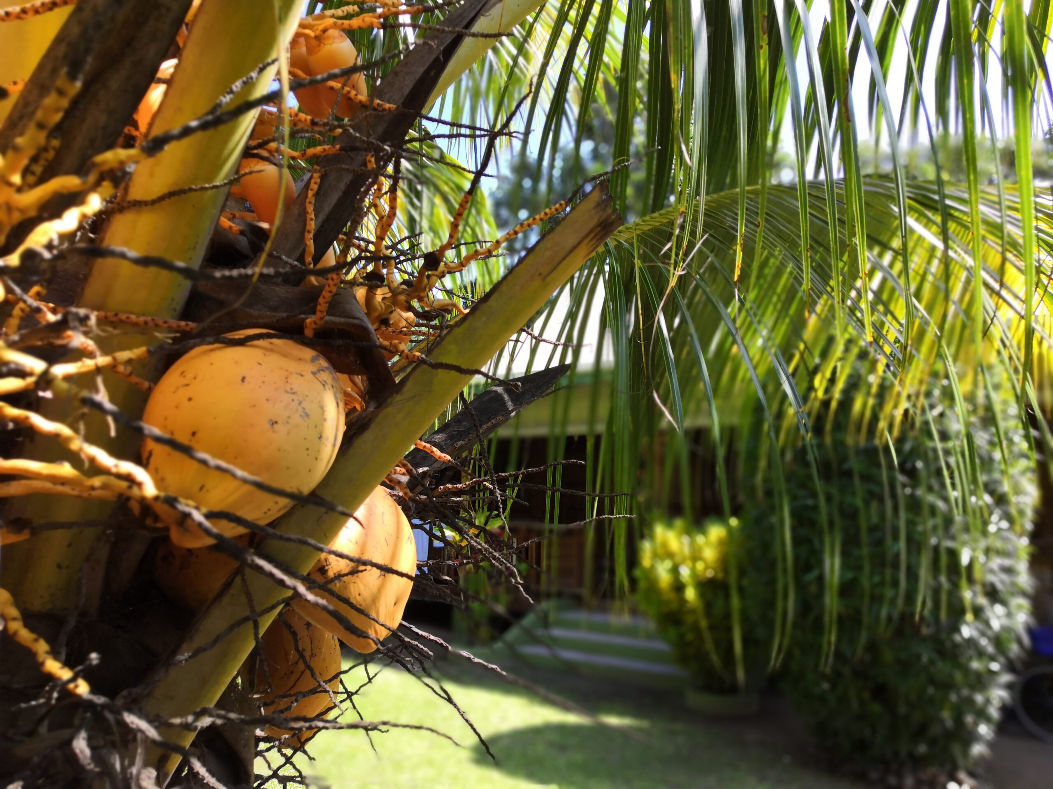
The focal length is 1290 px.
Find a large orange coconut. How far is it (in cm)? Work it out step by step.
Pixel: (243, 430)
Edge pixels: (157, 510), (323, 357)
Size in pixels = √((323 - 157)² + (510 - 357)²) = 226 px
Physical size ≈ 19.0 cm
Distance = focal length × physical size / size in pixels = 1290 × 19.0 / 226 = 108.5 cm
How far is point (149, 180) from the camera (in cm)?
111.0
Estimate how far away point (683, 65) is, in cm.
123.4
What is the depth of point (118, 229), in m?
1.12
